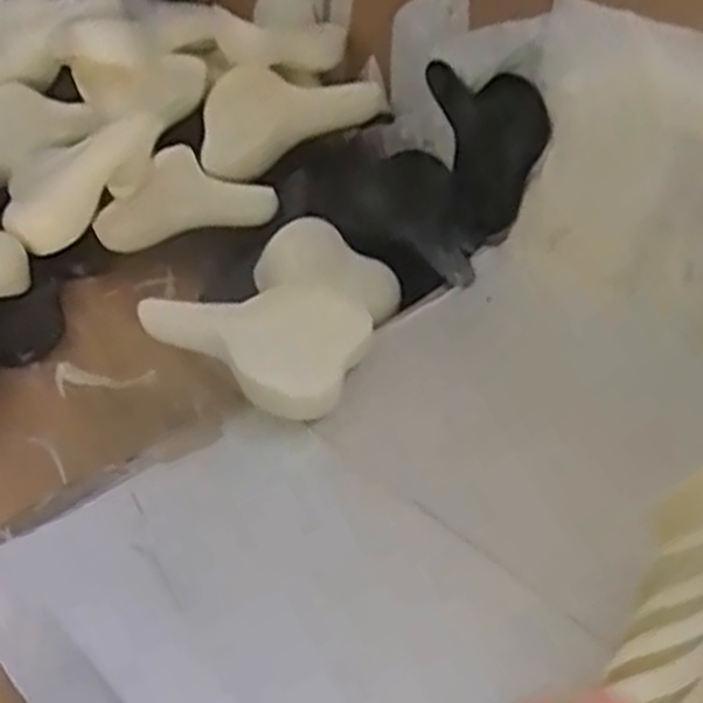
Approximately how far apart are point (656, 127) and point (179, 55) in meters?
0.745

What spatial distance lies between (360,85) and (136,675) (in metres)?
0.920

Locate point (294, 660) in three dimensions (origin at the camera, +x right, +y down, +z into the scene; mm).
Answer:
(-49, 266, 721)

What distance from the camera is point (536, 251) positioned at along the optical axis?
1081 millimetres

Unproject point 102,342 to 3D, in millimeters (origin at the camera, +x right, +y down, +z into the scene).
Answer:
(-332, -3, 1188)

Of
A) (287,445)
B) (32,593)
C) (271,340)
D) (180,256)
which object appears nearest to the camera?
(32,593)

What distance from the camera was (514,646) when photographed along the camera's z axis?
2.397ft

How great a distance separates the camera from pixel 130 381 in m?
1.149

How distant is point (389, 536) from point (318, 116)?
0.754 metres

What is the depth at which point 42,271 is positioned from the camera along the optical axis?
4.127 ft

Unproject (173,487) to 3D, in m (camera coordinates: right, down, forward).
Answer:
(-0.179, 0.140, 0.870)

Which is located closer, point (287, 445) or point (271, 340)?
point (287, 445)

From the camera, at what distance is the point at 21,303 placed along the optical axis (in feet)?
4.022

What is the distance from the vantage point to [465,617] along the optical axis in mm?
746

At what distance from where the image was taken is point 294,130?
4.433 ft

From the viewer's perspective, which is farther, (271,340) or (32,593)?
(271,340)

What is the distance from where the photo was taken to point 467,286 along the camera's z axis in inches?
43.66

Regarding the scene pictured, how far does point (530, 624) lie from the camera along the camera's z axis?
0.739 meters

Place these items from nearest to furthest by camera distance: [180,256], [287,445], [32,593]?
[32,593], [287,445], [180,256]

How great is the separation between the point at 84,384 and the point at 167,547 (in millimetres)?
400

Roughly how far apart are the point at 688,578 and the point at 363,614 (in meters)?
0.270

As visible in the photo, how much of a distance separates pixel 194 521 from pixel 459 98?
0.647 metres
